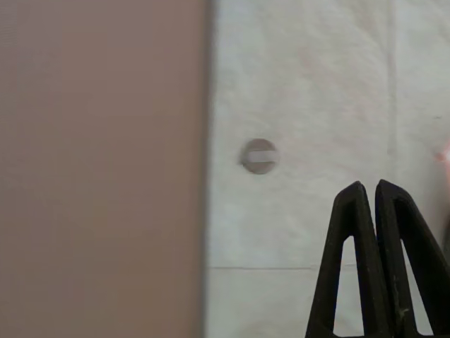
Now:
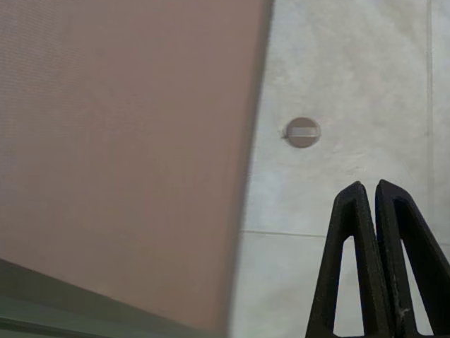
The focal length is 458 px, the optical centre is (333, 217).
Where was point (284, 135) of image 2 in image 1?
[240, 160]
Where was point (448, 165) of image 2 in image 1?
[412, 185]
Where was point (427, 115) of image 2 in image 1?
[389, 129]
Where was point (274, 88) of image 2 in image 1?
[227, 104]
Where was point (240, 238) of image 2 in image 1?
[206, 275]
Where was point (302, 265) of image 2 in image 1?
[269, 299]
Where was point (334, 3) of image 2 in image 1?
out of view
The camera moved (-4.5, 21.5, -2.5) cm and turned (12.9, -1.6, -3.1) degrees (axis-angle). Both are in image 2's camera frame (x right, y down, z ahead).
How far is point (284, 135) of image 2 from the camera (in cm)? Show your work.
Match in image 1: (240, 160)
Lens distortion: small
With the camera's turn undone = (240, 160) rotated by (-12.9, 1.6, 3.1) degrees = (254, 259)
Disparity in y = 259 - 135 = 124 px
Pixels from centre = 259 - 217 = 42 px
Depth = (focal length × move down - pixels from centre × move ahead) / disparity = (458 × 21.5 - 42 × (-2.5)) / 124 = (9847 - (-105)) / 124 = 9952 / 124 = 80.3 cm
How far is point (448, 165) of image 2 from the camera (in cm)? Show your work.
Match in image 1: (412, 185)
Lens distortion: small
With the camera's turn undone = (412, 185) rotated by (-12.9, 1.6, 3.1) degrees = (425, 294)
Disparity in y = 294 - 165 = 129 px
Pixels from centre = 294 - 217 = 77 px
Depth = (focal length × move down - pixels from centre × move ahead) / disparity = (458 × 21.5 - 77 × (-2.5)) / 129 = (9847 - (-192.5)) / 129 = 10039.5 / 129 = 77.8 cm
